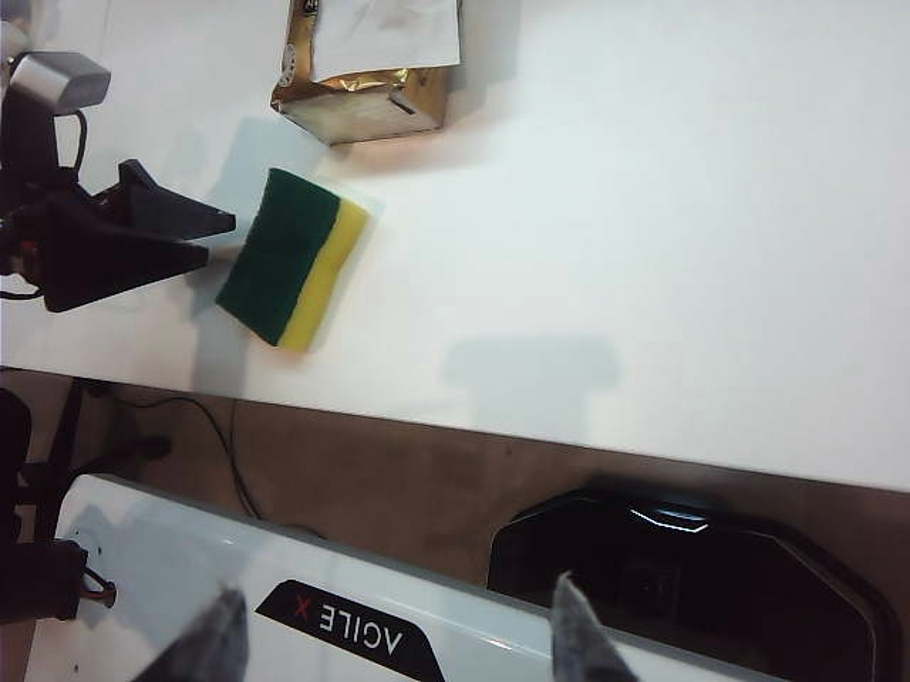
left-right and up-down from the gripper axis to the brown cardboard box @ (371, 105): Left 5 centimetres, up 0 centimetres
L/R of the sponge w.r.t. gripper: Left
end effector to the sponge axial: 32 centimetres
